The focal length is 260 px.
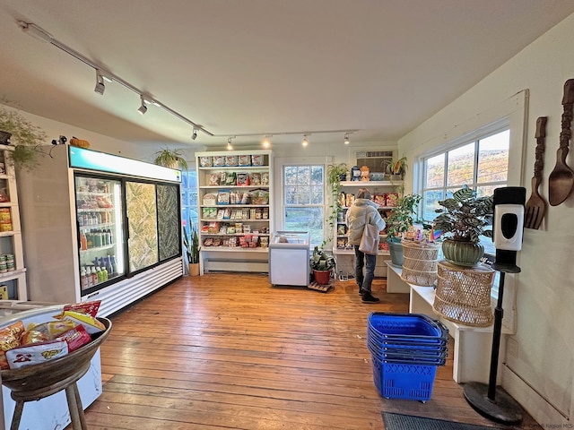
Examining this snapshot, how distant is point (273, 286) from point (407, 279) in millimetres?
2114

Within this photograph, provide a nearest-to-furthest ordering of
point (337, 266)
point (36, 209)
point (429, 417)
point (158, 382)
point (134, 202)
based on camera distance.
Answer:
point (429, 417) < point (158, 382) < point (36, 209) < point (134, 202) < point (337, 266)

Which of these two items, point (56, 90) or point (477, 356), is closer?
point (477, 356)

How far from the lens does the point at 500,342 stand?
1.80m

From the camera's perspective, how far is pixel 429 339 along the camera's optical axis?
1725 millimetres

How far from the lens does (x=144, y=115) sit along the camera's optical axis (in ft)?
10.0

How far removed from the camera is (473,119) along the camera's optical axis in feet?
7.64

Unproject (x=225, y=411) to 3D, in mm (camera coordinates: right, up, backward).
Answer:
(-415, -1331, -1731)

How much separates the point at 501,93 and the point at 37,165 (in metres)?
4.25

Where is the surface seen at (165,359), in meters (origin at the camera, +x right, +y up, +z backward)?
(-1.09, -1.29, -2.29)

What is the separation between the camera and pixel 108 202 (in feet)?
10.6

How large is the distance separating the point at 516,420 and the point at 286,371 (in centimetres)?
153

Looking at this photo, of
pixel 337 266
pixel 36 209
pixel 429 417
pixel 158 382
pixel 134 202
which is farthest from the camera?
pixel 337 266

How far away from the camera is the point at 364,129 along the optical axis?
3717 millimetres

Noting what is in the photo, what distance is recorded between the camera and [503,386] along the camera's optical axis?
1.91 meters

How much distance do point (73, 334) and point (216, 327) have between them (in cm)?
193

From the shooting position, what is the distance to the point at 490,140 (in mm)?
2295

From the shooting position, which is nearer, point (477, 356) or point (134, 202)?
point (477, 356)

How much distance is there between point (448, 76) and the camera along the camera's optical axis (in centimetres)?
214

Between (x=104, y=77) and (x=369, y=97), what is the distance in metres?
2.35

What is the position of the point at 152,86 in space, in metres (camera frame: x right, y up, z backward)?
(-1.20, 1.16, -2.30)

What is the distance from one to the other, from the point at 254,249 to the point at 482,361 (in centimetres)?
340

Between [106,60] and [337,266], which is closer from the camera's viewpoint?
[106,60]
